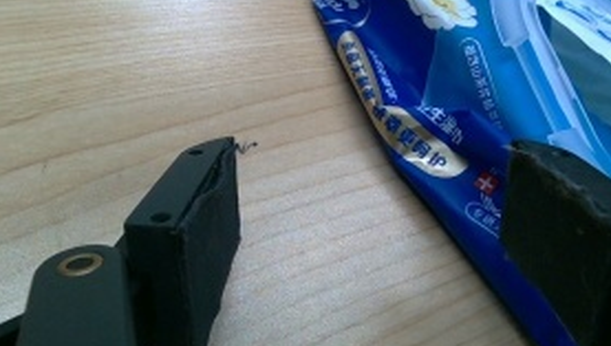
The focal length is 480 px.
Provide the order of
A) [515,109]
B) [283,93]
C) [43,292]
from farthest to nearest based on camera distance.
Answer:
[283,93] > [515,109] > [43,292]

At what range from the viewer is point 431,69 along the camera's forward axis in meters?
0.14

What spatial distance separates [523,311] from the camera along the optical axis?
0.387 ft

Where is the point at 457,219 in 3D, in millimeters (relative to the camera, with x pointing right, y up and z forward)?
(40, -12, 125)

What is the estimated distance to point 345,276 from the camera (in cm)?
11.8

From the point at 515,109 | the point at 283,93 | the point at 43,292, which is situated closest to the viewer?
the point at 43,292

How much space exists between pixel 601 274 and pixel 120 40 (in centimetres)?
13.4

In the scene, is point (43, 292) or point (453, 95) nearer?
point (43, 292)

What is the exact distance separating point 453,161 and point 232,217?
6.6 centimetres

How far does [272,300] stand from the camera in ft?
0.37

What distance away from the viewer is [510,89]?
0.12m

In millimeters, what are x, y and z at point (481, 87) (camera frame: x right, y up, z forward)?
(48, 24, 129)

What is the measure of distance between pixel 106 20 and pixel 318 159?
0.08 meters

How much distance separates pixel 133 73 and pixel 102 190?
0.04 metres

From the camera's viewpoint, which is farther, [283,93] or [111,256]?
[283,93]

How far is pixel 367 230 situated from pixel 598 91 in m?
0.08

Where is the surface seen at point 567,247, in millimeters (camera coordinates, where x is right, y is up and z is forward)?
(42, -12, 74)

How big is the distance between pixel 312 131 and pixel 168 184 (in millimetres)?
65

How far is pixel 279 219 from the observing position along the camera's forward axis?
12.3 centimetres

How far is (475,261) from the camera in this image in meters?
0.12

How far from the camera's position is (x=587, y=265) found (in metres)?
0.07

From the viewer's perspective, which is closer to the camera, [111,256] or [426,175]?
[111,256]

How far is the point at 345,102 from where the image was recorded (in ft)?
0.48
